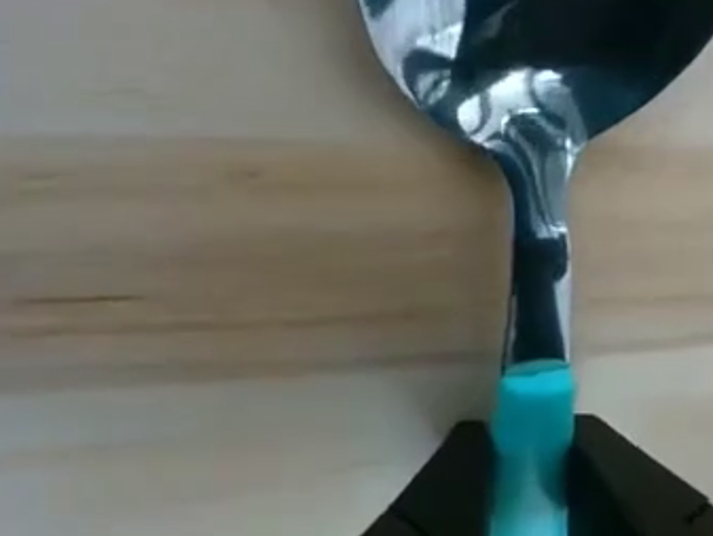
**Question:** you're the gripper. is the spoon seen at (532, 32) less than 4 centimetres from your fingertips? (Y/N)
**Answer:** N

